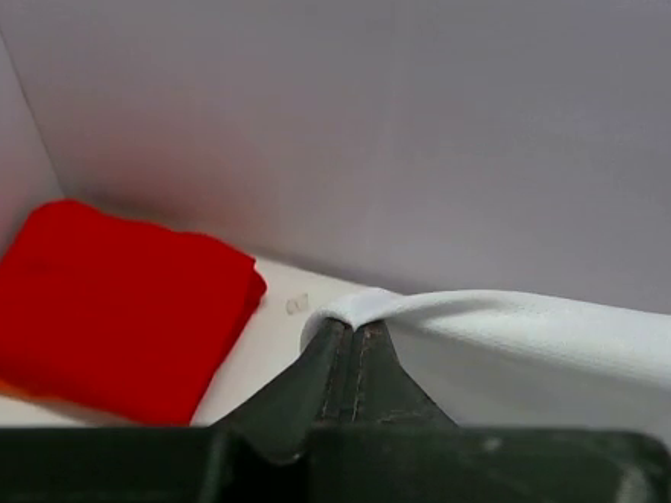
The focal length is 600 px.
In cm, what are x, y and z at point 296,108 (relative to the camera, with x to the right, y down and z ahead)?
(-3.6, -13.4, 56.8)

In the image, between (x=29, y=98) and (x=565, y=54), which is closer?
(x=565, y=54)

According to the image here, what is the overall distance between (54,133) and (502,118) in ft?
1.580

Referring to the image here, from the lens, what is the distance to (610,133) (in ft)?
1.632

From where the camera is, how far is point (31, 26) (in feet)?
1.893

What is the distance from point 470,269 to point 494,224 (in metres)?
0.075

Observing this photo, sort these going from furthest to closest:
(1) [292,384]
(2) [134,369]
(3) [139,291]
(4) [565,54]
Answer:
1. (3) [139,291]
2. (2) [134,369]
3. (4) [565,54]
4. (1) [292,384]

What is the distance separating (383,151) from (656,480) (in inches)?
21.93

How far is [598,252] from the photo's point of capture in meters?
0.598

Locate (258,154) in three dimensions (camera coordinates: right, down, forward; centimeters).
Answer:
(-7.8, -9.9, 62.3)

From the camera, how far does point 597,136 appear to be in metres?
0.504

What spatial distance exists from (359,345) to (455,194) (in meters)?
0.494

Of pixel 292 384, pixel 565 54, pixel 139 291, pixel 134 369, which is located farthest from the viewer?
pixel 139 291

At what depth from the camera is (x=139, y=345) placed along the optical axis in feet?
1.936

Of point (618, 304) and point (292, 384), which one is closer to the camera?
point (292, 384)

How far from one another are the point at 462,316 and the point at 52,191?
0.662m

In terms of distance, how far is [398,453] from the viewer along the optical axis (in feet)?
0.111

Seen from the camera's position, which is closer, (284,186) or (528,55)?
(528,55)

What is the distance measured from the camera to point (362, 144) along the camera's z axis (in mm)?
578

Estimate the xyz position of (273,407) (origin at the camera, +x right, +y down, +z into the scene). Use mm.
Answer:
(-9, 23, 88)

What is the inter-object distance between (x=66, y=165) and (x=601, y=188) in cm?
58.5

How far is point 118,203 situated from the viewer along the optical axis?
74.1cm

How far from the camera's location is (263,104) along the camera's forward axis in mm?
574
